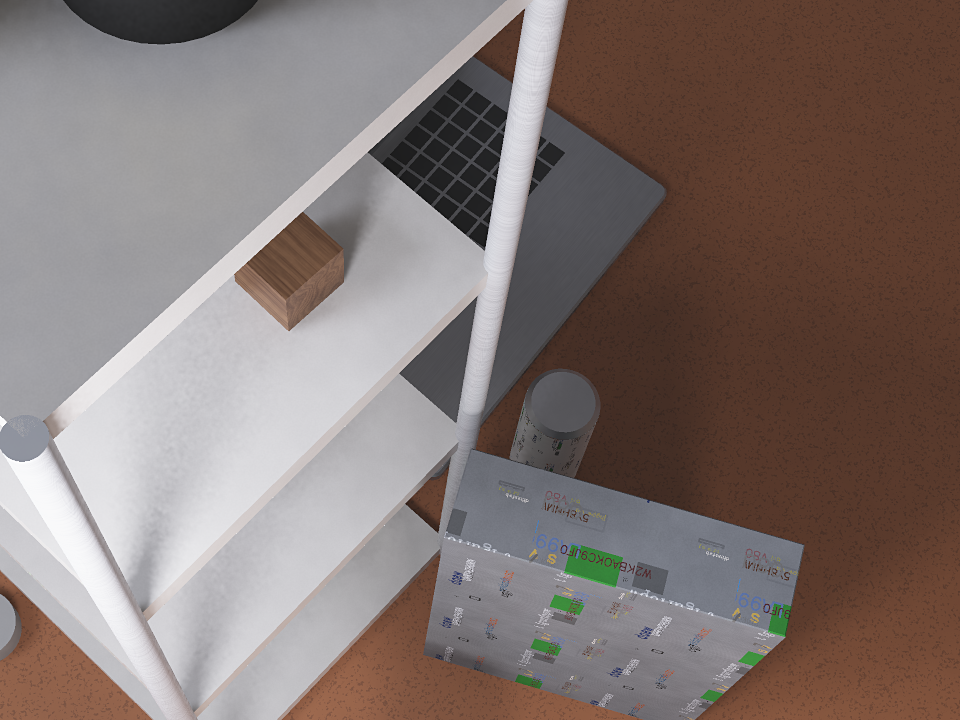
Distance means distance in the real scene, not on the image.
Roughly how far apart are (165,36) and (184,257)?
0.252ft

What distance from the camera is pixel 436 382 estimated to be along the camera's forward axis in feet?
4.176

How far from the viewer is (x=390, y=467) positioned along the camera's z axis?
0.987 metres

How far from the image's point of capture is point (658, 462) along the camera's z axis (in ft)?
4.178

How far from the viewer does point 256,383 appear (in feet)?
2.444

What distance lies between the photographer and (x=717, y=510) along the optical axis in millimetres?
1262

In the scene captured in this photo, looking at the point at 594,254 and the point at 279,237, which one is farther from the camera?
the point at 594,254

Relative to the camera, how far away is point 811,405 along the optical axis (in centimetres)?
130.0

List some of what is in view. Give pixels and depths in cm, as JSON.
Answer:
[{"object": "block", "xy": [294, 271], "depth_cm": 72.8}]

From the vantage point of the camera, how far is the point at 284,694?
117.0cm

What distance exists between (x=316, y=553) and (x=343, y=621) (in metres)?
0.241

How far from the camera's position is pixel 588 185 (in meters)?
1.347

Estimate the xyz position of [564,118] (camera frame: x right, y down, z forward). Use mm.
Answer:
(70, -201, 1370)

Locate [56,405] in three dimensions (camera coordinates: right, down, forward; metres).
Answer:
(-0.124, 0.013, 0.482)

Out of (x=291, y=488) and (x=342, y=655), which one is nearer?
(x=291, y=488)

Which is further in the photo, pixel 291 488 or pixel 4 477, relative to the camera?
pixel 291 488

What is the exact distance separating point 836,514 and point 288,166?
0.841 m

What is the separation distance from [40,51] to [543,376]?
660mm
